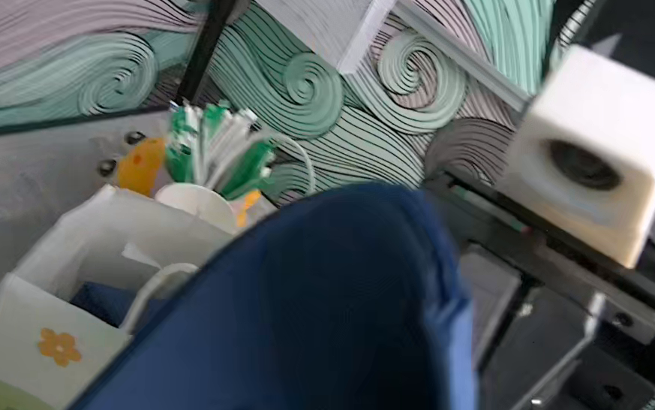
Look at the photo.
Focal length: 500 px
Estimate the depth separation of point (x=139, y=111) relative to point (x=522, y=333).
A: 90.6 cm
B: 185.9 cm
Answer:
A
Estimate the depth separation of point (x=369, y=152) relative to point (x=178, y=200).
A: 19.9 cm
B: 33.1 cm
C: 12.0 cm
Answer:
B
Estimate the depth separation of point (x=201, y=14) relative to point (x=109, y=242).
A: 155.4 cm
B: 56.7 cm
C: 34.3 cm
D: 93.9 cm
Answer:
B
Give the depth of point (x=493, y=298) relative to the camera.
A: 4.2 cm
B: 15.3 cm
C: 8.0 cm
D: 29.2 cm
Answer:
B
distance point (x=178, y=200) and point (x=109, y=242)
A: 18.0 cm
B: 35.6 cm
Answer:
A
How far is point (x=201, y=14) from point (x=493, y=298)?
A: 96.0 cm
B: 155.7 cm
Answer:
A
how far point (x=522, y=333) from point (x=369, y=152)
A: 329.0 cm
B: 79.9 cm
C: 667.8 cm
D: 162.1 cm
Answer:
B
